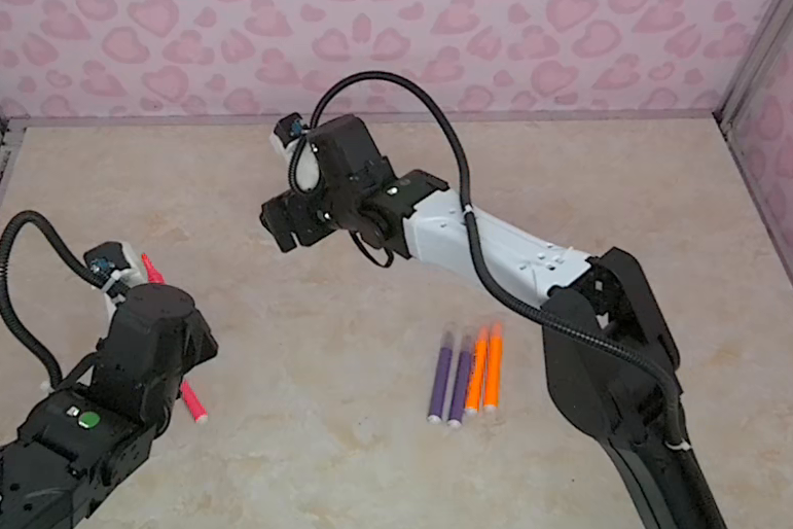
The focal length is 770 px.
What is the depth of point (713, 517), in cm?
64.0
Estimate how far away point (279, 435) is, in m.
0.909
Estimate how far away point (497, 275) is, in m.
0.662
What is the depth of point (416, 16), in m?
1.123
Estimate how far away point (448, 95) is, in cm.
123.7
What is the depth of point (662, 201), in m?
1.131
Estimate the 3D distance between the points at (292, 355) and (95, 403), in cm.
40.5
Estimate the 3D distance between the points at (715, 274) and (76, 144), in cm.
95.5
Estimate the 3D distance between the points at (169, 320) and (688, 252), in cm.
78.1
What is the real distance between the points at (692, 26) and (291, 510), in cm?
88.2
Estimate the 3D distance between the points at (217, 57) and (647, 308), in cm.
75.8
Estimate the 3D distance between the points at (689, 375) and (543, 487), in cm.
24.7
